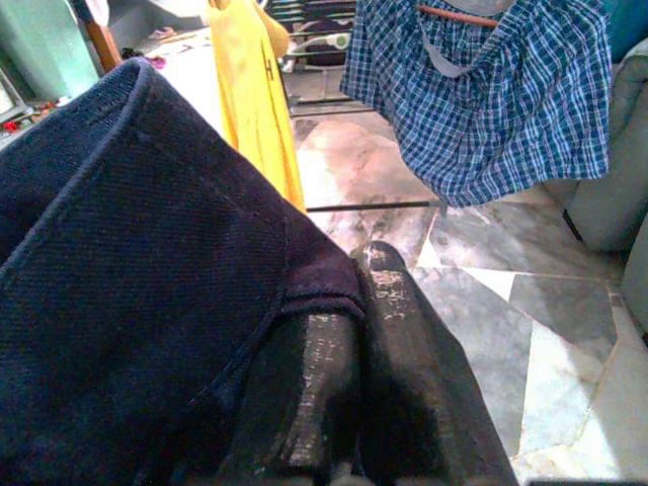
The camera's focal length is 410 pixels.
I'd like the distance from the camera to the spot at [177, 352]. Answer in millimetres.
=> 64 millimetres
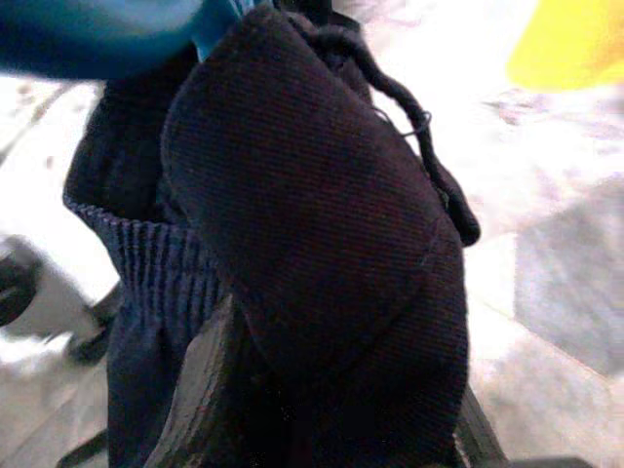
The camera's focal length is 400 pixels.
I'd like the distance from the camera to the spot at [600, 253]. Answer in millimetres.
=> 714 millimetres
